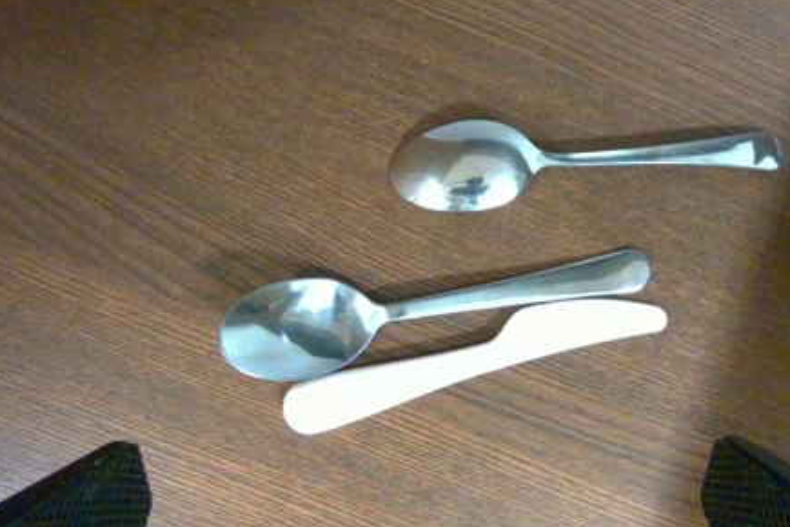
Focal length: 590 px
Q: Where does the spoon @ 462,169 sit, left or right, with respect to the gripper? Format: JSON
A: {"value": "right"}
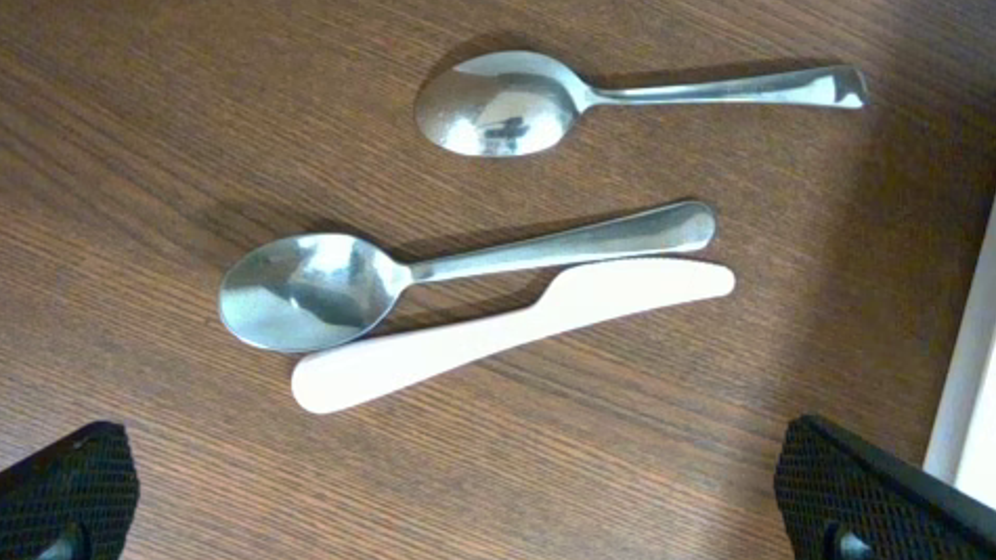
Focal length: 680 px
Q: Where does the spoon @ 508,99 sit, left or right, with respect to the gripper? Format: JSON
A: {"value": "right"}
